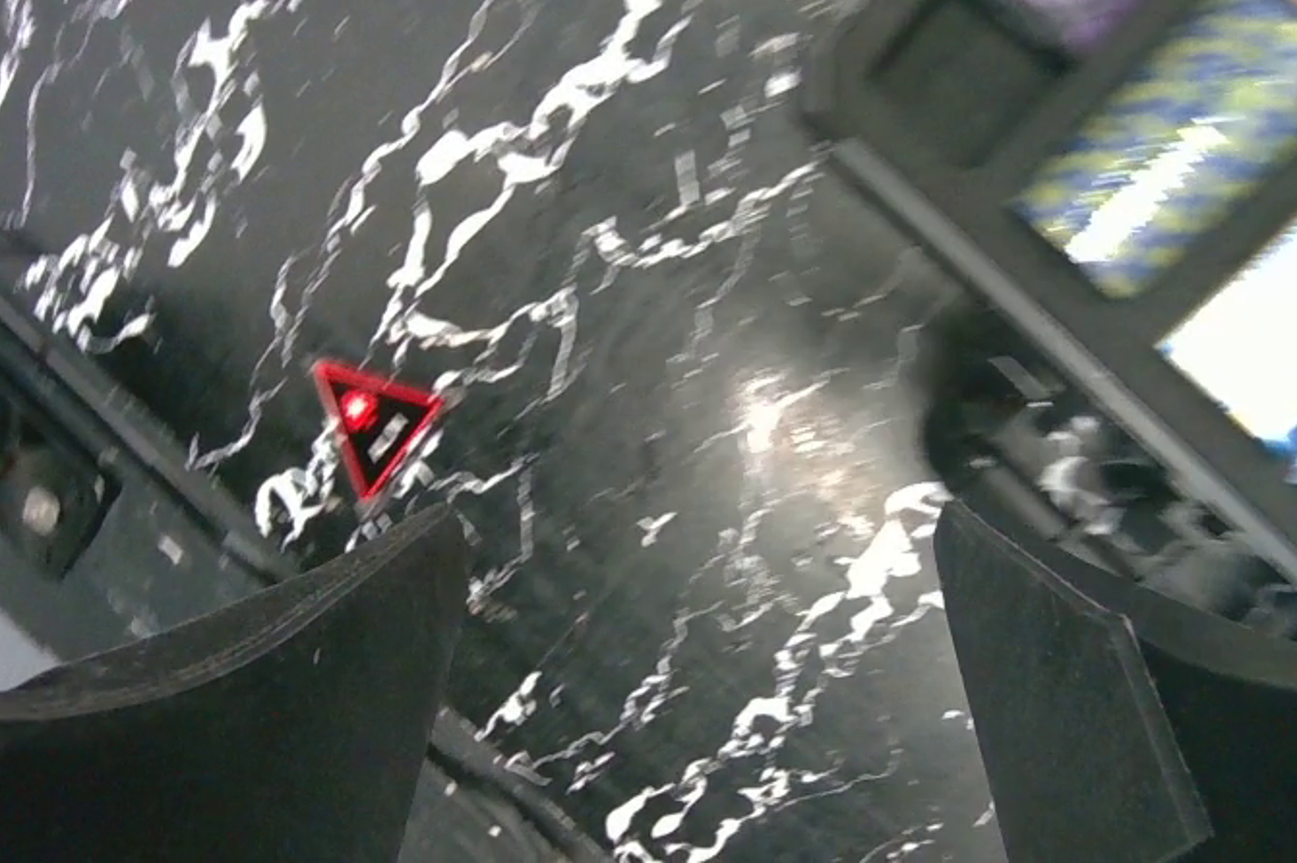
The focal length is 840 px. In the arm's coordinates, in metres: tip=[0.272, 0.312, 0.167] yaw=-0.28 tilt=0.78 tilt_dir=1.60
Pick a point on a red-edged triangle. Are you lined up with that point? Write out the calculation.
Red-edged triangle: at (384, 413)
Going straight down, the gripper lands at: (827, 402)
Error right in the picture ≈ -0.181 m
Error up in the picture ≈ -0.011 m
Picture right, in the arm's axes = (cos(yaw), sin(yaw)) = (cos(-0.28), sin(-0.28)) = (0.961, -0.276)
Picture up, in the arm's axes = (-sin(yaw), cos(yaw)) = (0.276, 0.961)
Move = error right · picture right + error up · picture up = -0.181 · (0.961, -0.276) + (-0.011) · (0.276, 0.961) = (-0.177, 0.039) m
Goal = tip + move = (0.272, 0.312) + (-0.177, 0.039) = (0.095, 0.351) m
Distance to move = √((-0.177)² + 0.039²) = 0.181 m
Lined up (within 0.02 m)? 0.181 ≥ 0.02, so no
